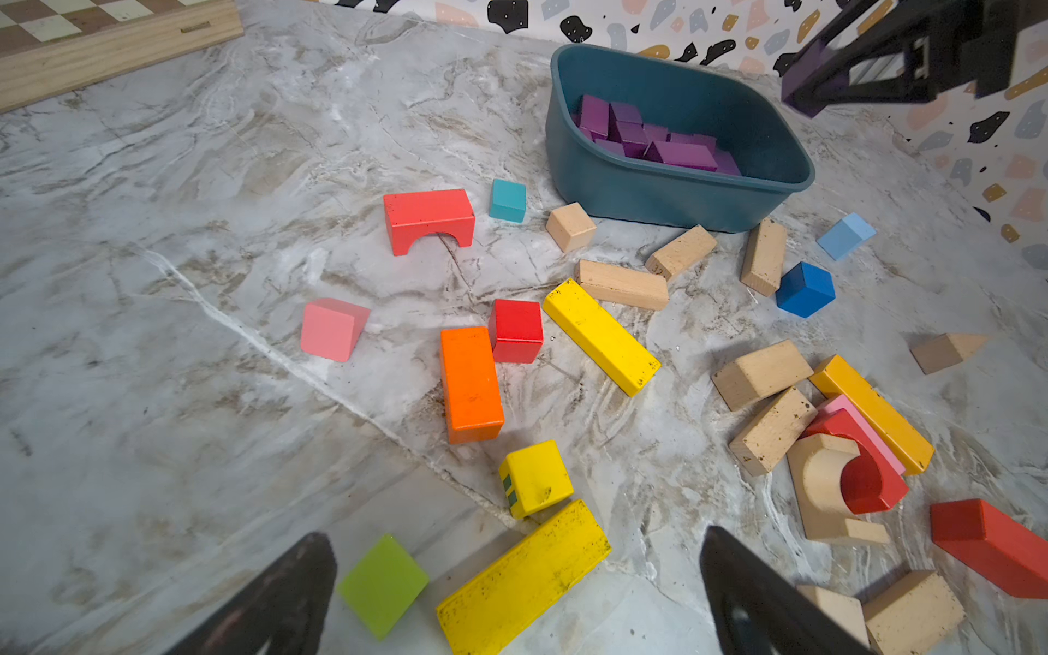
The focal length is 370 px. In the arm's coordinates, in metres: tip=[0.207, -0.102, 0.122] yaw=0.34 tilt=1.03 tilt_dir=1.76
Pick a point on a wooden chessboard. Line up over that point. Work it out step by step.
Wooden chessboard: pixel (129, 35)
Spot straight below the gripper: (468, 559)
Offset right in the image: about -0.283 m
Offset up in the image: about 0.327 m
Image right, in the arm's axes = (cos(yaw), sin(yaw)) = (cos(0.34), sin(0.34)) = (0.943, 0.333)
Image up, in the arm's axes = (-sin(yaw), cos(yaw)) = (-0.333, 0.943)
Move = offset right * image right + offset up * image up = -0.283 * (0.943, 0.333) + 0.327 * (-0.333, 0.943) = (-0.376, 0.214) m
Target = tip + move = (0.207, -0.102) + (-0.376, 0.214) = (-0.169, 0.112) m
Length of the move = sqrt((-0.376)^2 + 0.214^2) = 0.433 m
Lined up to begin with (within 0.02 m)? 0.433 >= 0.02, so no
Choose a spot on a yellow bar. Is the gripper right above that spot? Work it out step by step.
Yellow bar: pixel (518, 588)
Spot straight below the gripper: (468, 559)
Offset right in the image: about 0.023 m
Offset up in the image: about -0.011 m
Image right, in the arm's axes = (cos(yaw), sin(yaw)) = (cos(0.34), sin(0.34)) = (0.943, 0.333)
Image up, in the arm's axes = (-sin(yaw), cos(yaw)) = (-0.333, 0.943)
Move = offset right * image right + offset up * image up = 0.023 * (0.943, 0.333) + (-0.011) * (-0.333, 0.943) = (0.025, -0.003) m
Target = tip + move = (0.207, -0.102) + (0.025, -0.003) = (0.232, -0.105) m
Length of the move = sqrt(0.025^2 + (-0.003)^2) = 0.025 m
Lined up (within 0.02 m)? 0.025 >= 0.02, so no
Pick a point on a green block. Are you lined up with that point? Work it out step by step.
Green block: pixel (387, 581)
Spot straight below the gripper: (468, 559)
Offset right in the image: about -0.038 m
Offset up in the image: about -0.008 m
Image right, in the arm's axes = (cos(yaw), sin(yaw)) = (cos(0.34), sin(0.34)) = (0.943, 0.333)
Image up, in the arm's axes = (-sin(yaw), cos(yaw)) = (-0.333, 0.943)
Move = offset right * image right + offset up * image up = -0.038 * (0.943, 0.333) + (-0.008) * (-0.333, 0.943) = (-0.033, -0.020) m
Target = tip + move = (0.207, -0.102) + (-0.033, -0.020) = (0.174, -0.122) m
Length of the move = sqrt((-0.033)^2 + (-0.020)^2) = 0.039 m
Lined up (within 0.02 m)? 0.039 >= 0.02, so no
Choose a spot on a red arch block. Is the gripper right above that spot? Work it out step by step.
Red arch block: pixel (427, 212)
Spot straight below the gripper: (468, 559)
Offset right in the image: about -0.044 m
Offset up in the image: about 0.191 m
Image right, in the arm's axes = (cos(yaw), sin(yaw)) = (cos(0.34), sin(0.34)) = (0.943, 0.333)
Image up, in the arm's axes = (-sin(yaw), cos(yaw)) = (-0.333, 0.943)
Move = offset right * image right + offset up * image up = -0.044 * (0.943, 0.333) + 0.191 * (-0.333, 0.943) = (-0.105, 0.165) m
Target = tip + move = (0.207, -0.102) + (-0.105, 0.165) = (0.102, 0.063) m
Length of the move = sqrt((-0.105)^2 + 0.165^2) = 0.196 m
Lined up (within 0.02 m)? 0.196 >= 0.02, so no
